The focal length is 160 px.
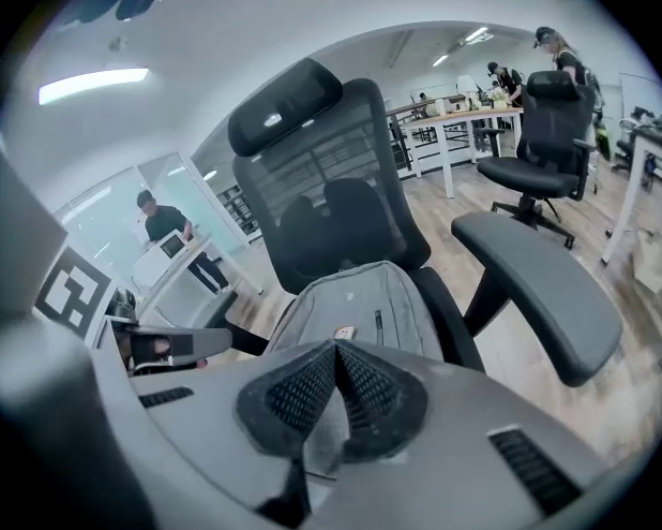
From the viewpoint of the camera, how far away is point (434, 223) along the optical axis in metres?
1.218

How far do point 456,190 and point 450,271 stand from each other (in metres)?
1.258

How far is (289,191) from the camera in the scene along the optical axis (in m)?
0.444

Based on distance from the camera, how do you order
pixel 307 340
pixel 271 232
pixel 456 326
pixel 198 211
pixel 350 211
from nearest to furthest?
pixel 456 326 → pixel 307 340 → pixel 350 211 → pixel 271 232 → pixel 198 211

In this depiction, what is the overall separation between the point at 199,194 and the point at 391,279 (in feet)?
12.659

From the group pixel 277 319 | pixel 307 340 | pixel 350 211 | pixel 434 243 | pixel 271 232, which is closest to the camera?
pixel 307 340

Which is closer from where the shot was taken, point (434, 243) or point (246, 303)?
point (434, 243)

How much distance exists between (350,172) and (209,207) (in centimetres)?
365.9

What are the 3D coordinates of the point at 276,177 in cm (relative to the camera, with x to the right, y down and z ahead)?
(-16.3, -26.2, 44.1)

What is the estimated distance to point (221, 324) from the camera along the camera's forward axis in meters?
0.335

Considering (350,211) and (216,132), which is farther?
(216,132)

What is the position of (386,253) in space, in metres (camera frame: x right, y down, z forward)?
(0.148, -0.030, 0.421)

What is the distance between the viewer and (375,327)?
30.4 cm

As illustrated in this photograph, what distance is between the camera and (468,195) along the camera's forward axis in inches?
50.03

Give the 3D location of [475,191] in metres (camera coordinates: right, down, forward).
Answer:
(1.517, -0.780, 1.276)

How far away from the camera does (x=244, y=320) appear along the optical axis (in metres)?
1.409

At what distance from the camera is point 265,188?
46.2 cm

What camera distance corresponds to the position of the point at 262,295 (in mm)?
1585

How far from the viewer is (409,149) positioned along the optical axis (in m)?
1.991

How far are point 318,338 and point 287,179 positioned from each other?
43.4 centimetres

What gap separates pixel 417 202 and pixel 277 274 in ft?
5.632

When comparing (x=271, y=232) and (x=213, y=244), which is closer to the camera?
(x=271, y=232)

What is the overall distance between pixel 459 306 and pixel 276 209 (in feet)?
3.030
